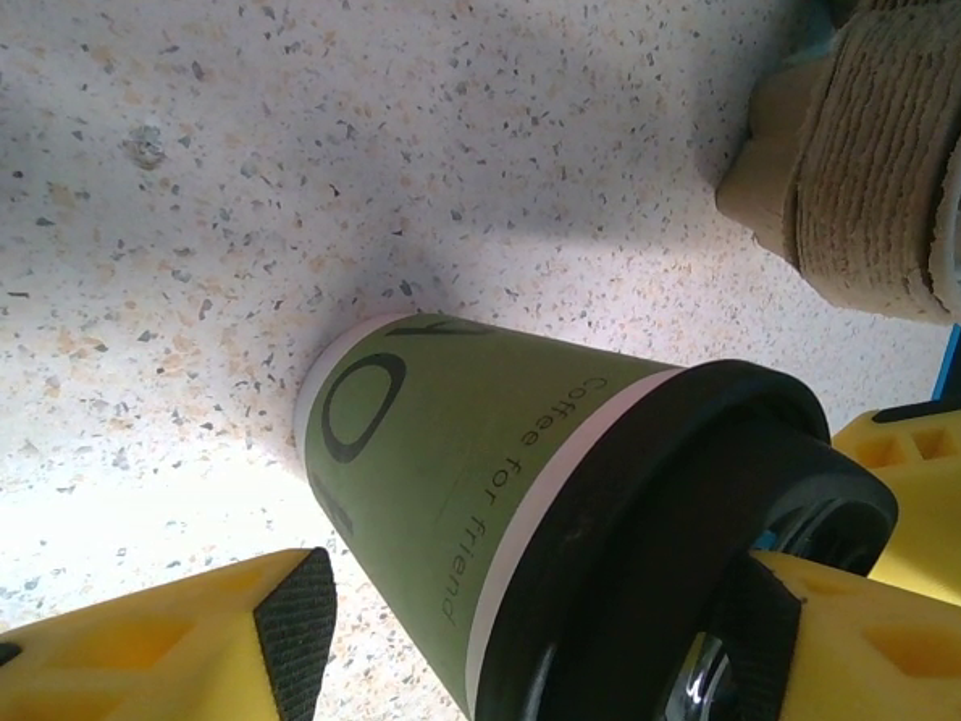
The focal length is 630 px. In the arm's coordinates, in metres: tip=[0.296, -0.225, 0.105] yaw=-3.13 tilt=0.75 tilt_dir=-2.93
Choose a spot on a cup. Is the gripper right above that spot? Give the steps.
Cup: pixel (454, 448)
Going straight down, the gripper lands at: (525, 582)
Gap right in the picture ≈ 0.006 m (measured in the arm's xy plane; from this camera angle, the point appears left of the landing spot)
Gap up in the picture ≈ 0.010 m
Picture right, in the arm's axes = (cos(yaw), sin(yaw)) = (cos(-3.13), sin(-3.13)) = (-1.000, -0.012)
Picture up, in the arm's axes = (-sin(yaw), cos(yaw)) = (0.012, -1.000)
Move = gap right * picture right + gap up * picture up = 0.006 * (-1.000, -0.012) + 0.010 * (0.012, -1.000) = (-0.006, -0.010) m
New position = tip + move = (0.296, -0.225) + (-0.006, -0.010) = (0.290, -0.235) m
Distance to move = sqrt((-0.006)^2 + (-0.010)^2) = 0.012 m
Lined up (within 0.02 m)? 0.012 < 0.02, so yes
